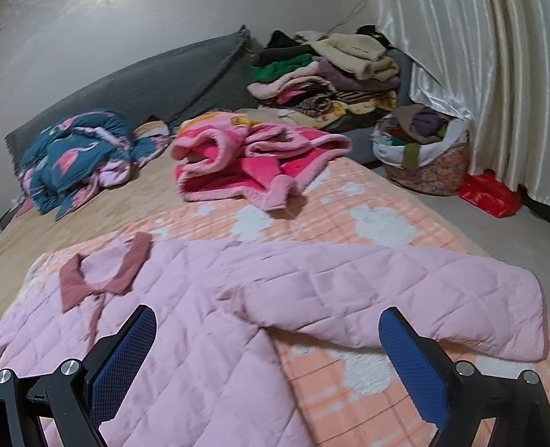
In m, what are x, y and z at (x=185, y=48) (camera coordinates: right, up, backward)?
(-0.659, 1.326, -1.696)

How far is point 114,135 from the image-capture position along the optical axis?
4.030ft

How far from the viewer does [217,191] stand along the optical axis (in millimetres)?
697

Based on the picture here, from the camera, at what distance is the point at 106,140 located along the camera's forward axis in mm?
1115

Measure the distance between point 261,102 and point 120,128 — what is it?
3.142ft

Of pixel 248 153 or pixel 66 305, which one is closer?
pixel 66 305

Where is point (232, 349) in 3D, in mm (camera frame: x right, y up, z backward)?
(-45, -136, -273)

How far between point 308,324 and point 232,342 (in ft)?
0.285

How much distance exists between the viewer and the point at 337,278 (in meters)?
0.328

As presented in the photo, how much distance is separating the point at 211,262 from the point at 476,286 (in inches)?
14.67

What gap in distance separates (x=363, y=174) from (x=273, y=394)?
0.540 m

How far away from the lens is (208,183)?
73.4cm

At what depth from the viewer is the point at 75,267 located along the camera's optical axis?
463mm

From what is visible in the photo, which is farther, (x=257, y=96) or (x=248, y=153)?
(x=257, y=96)

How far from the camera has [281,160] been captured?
752mm

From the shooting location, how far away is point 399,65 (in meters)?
1.383

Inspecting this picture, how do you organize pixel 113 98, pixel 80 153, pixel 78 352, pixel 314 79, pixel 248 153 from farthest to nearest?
pixel 113 98 → pixel 314 79 → pixel 80 153 → pixel 248 153 → pixel 78 352
